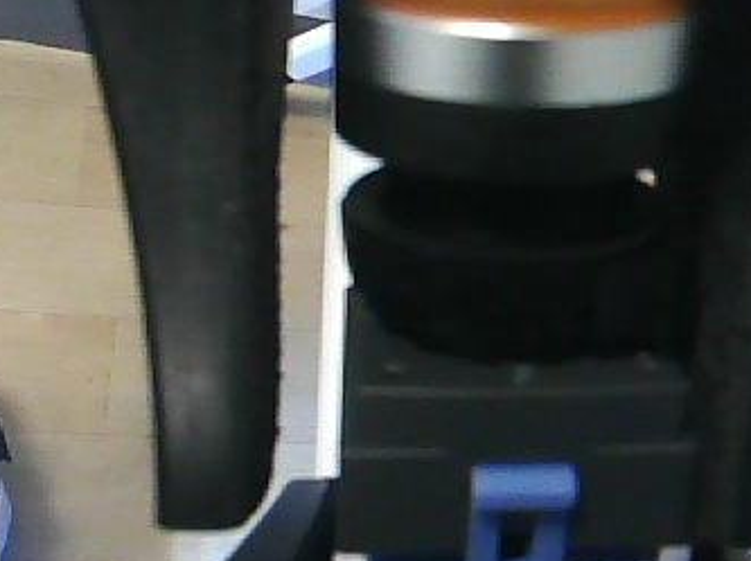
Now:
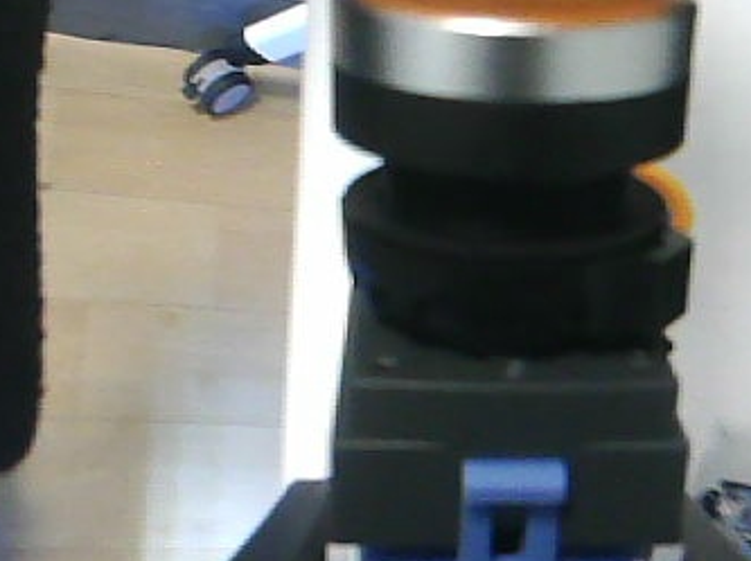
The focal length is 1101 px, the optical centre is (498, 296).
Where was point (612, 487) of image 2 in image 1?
moved
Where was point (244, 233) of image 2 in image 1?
hidden
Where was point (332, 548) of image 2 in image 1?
moved
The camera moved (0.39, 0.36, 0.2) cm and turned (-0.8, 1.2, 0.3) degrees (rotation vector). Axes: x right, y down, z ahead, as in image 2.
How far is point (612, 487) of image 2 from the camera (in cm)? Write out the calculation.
Same point in image 1: it moved, so can't triangulate
Estimated depth ≈ 8.7 cm
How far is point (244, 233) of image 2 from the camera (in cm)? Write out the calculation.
Same point in image 1: hidden, so can't triangulate
Estimated depth ≈ 116.0 cm
